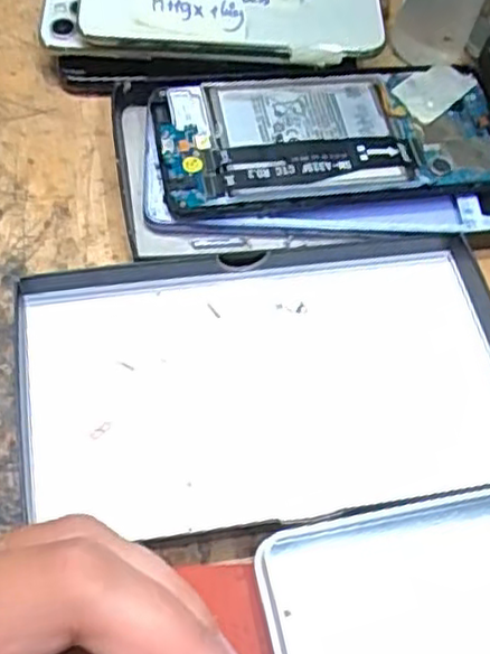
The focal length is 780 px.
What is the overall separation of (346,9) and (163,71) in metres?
0.087

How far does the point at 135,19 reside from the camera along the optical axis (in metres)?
0.334

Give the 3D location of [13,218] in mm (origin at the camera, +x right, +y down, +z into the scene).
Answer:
(-94, -44, 314)

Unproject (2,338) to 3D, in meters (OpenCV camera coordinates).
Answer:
(-0.090, 0.004, 0.288)

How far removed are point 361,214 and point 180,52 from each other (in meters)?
0.111

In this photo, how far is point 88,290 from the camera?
294 millimetres

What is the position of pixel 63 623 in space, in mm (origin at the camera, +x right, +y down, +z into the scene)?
(-37, 60, 165)

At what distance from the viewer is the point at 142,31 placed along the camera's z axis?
336mm

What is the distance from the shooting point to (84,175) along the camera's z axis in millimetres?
330

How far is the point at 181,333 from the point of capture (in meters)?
0.296

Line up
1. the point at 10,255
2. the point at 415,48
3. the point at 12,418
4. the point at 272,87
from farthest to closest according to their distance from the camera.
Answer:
the point at 415,48 > the point at 272,87 > the point at 10,255 > the point at 12,418

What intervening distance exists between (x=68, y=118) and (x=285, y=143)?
0.327ft

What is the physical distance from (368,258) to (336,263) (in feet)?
0.045

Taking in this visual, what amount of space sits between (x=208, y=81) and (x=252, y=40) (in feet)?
0.089

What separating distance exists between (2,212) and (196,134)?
0.086 metres

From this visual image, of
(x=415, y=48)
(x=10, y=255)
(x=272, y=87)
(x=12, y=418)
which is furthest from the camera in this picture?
(x=415, y=48)

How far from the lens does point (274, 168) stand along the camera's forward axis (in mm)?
317

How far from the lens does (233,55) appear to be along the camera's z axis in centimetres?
34.5

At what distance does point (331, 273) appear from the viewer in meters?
0.313

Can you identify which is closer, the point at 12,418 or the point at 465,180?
the point at 12,418

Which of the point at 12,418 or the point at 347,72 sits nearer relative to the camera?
the point at 12,418

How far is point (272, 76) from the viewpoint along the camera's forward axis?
34.4 centimetres

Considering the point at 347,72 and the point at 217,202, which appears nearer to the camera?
the point at 217,202
